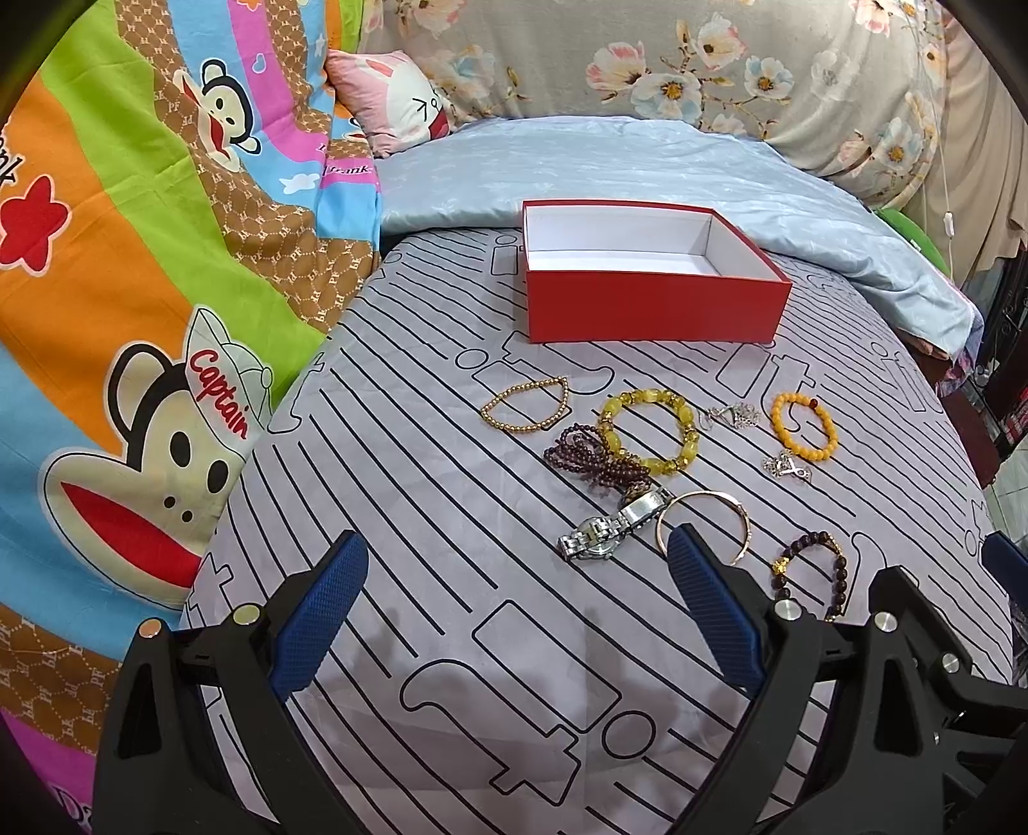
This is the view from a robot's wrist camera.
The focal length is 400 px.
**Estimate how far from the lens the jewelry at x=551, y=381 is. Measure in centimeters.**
29 centimeters.

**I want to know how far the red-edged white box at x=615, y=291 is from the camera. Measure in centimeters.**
28 centimeters.

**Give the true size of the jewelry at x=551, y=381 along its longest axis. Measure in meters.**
0.06 meters.

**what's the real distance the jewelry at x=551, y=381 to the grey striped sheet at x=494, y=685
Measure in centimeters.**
20 centimeters.

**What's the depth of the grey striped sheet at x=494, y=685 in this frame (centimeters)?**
16 centimeters.

